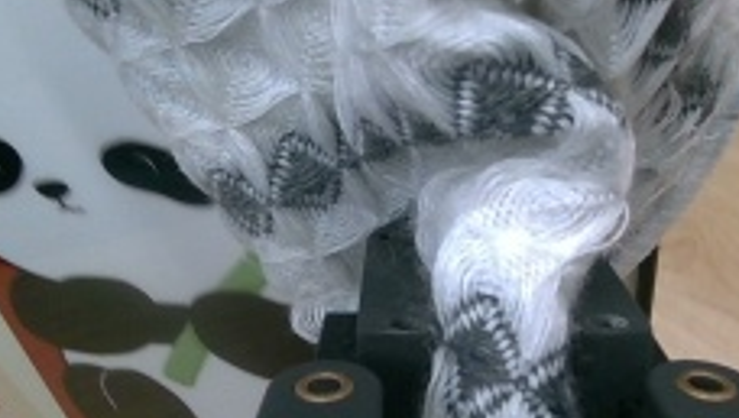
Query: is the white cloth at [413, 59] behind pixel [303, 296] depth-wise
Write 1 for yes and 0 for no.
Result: 0
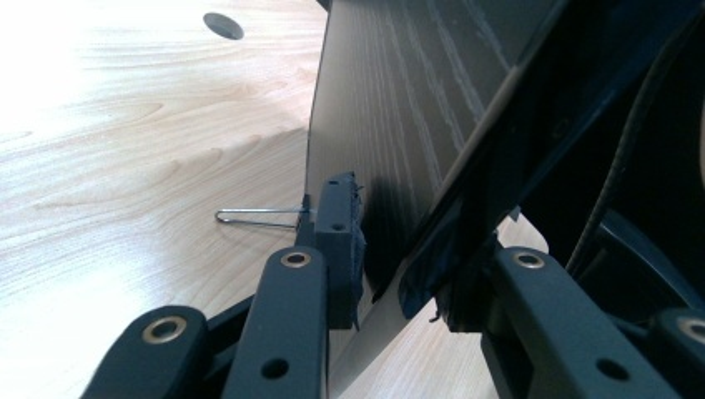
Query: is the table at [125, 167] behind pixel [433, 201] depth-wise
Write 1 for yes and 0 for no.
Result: 1
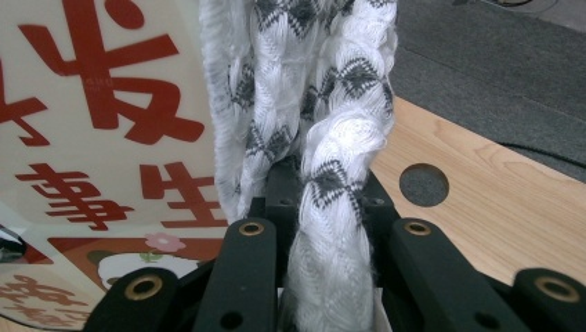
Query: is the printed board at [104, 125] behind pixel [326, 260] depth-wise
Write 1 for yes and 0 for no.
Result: 1
